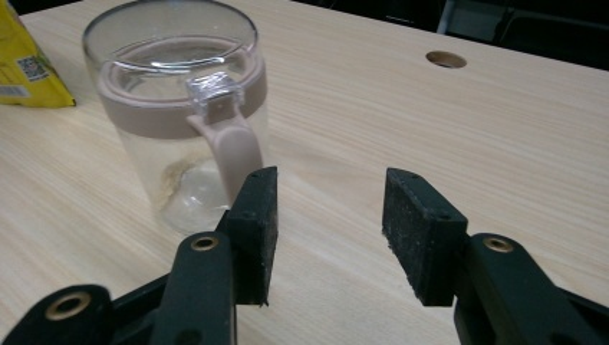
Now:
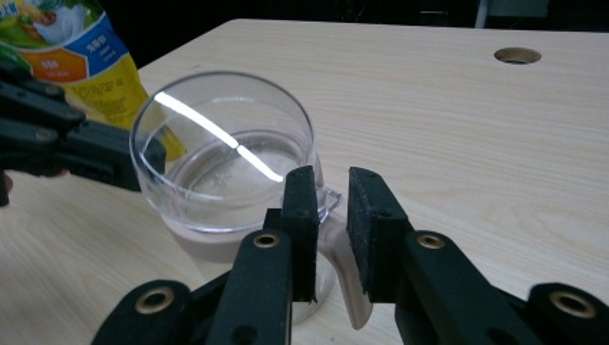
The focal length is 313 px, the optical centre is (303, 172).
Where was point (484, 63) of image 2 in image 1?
[414, 62]
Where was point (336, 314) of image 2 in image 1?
hidden
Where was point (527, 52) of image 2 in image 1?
[457, 58]
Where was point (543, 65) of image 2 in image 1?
[466, 72]
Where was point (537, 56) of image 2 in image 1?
[463, 63]
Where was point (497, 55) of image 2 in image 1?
[429, 56]
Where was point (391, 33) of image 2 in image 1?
[337, 19]
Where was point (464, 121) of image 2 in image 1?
[379, 111]
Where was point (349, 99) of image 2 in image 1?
[274, 74]
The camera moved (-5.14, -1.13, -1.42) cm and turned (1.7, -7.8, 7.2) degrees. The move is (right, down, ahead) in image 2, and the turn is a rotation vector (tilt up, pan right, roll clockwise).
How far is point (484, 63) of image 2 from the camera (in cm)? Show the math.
Match in image 1: (414, 62)
Lens distortion: small
Without the rotation = (414, 62) rotated by (-1.7, 7.8, -7.2) degrees = (448, 50)
Parallax in x = 448 - 484 = -36 px
Pixels from centre = 448 - 303 = 145 px
Depth = (focal length · move right - pixels from centre · move ahead) / parallax = (313 · (-5.14) - 145 · (-1.42)) / (-36) = (-1608.82 - (-205.9)) / (-36) = -1402.92 / (-36) = 39.0 cm
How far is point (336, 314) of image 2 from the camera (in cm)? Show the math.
Match in image 1: hidden, so can't triangulate
Depth ≈ 18.7 cm
